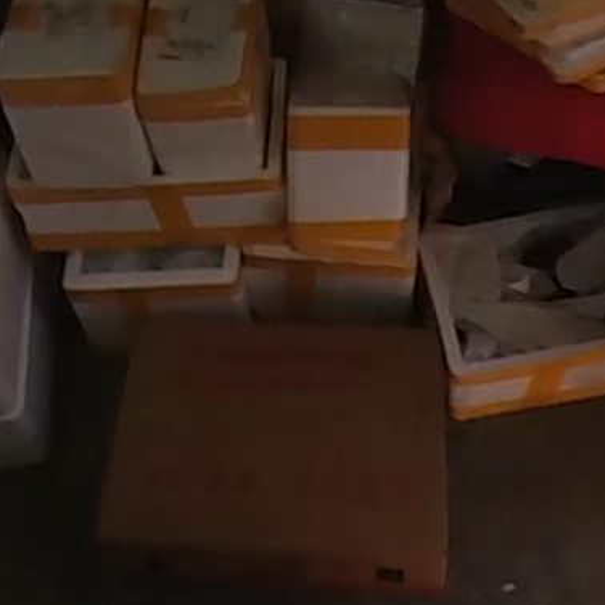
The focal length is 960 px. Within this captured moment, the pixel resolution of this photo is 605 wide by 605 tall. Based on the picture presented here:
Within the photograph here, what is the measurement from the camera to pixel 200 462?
1105 mm

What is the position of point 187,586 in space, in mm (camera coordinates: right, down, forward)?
(-129, 319, 1105)

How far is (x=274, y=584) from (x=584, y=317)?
506 mm

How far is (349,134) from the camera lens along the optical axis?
1090mm

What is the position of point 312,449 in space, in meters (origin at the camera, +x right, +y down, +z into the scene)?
(0.013, 0.174, 1.154)

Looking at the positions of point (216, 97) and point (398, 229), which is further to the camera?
point (398, 229)

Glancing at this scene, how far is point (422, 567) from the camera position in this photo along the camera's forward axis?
1.100m

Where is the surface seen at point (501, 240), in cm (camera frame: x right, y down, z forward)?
(26.1, -8.2, 125.9)

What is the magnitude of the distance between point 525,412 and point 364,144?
40.5 cm

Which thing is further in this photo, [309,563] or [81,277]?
[81,277]

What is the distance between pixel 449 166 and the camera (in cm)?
116.0

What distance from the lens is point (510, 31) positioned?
0.936 metres

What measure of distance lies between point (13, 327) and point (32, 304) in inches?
3.76

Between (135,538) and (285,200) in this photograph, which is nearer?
(135,538)

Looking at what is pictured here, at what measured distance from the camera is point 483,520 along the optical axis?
1.152m

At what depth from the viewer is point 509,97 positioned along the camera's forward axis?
3.488ft

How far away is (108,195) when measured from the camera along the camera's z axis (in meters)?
1.146

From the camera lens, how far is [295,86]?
1.333 meters

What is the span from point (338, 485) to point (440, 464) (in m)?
0.132

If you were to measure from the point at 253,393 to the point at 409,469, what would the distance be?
20.9 centimetres

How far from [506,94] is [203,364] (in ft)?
1.555
